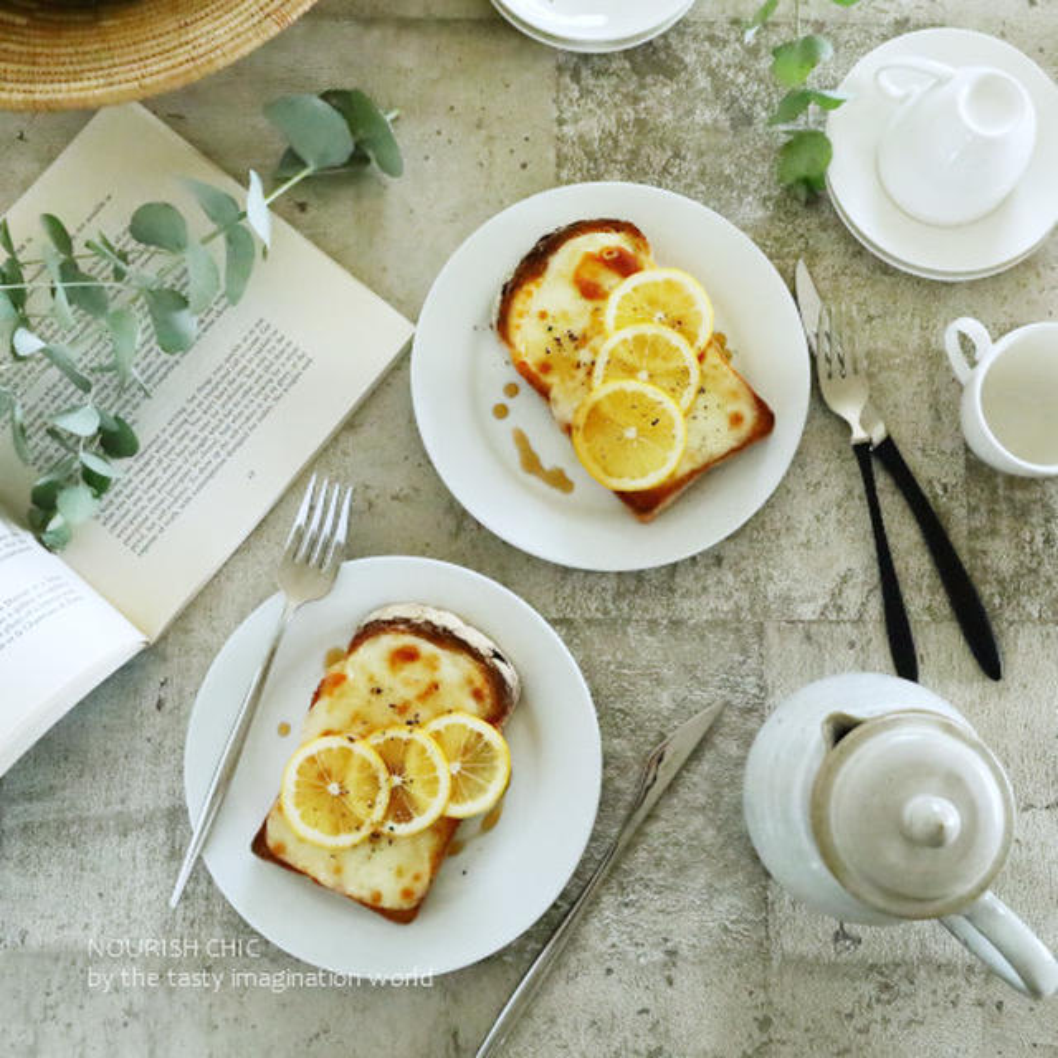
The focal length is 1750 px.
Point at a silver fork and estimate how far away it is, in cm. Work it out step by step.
Location: (298, 587)
Edges: (172, 905), (338, 485)
Apparent size = √((338 - 172)² + (905 - 485)²) = 452 px
Actual size ≈ 22.4 cm
Depth = focal length · actual size / apparent size = 1750 · 22.4 / 452 = 86.7 cm
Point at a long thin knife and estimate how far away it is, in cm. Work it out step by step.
Location: (632, 822)
Edges: (483, 1057), (721, 703)
Apparent size = √((721 - 483)² + (1057 - 703)²) = 427 px
Actual size ≈ 21.3 cm
Depth = focal length · actual size / apparent size = 1750 · 21.3 / 427 = 87.3 cm
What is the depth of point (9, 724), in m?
0.82
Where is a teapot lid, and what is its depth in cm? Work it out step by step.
Location: (913, 814)
Edges: (850, 718), (964, 905)
Apparent size = √((964 - 850)² + (905 - 718)²) = 219 px
Actual size ≈ 9.2 cm
Depth = focal length · actual size / apparent size = 1750 · 9.2 / 219 = 73.5 cm
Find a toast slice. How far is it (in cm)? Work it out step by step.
Location: (384, 696)
Edges: (344, 895), (440, 610)
Apparent size = √((440 - 344)² + (895 - 610)²) = 301 px
Actual size ≈ 14.5 cm
Depth = focal length · actual size / apparent size = 1750 · 14.5 / 301 = 84.3 cm
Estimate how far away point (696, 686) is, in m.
0.89
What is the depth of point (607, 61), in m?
0.91
